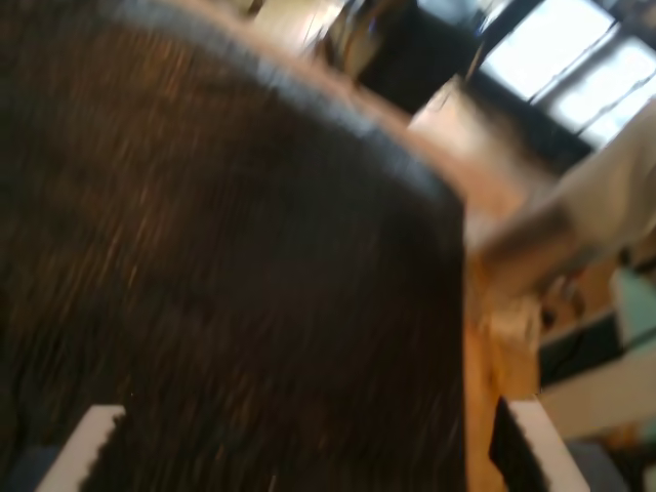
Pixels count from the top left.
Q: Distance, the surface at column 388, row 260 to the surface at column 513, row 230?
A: 257 mm
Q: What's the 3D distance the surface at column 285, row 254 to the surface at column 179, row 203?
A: 97 mm
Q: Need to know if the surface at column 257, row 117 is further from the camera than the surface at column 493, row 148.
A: Nope
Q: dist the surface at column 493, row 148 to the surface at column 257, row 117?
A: 2307 mm
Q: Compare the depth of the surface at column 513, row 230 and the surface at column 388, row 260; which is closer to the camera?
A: The surface at column 388, row 260
